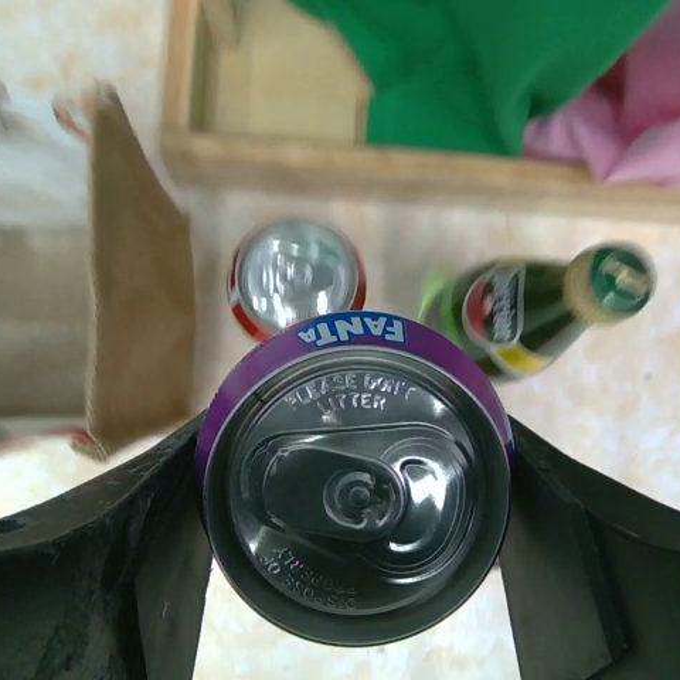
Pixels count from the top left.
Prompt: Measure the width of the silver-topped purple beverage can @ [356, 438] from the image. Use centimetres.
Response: Roughly 5.6 cm

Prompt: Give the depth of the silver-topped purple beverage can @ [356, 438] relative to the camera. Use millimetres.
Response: Roughly 98 mm

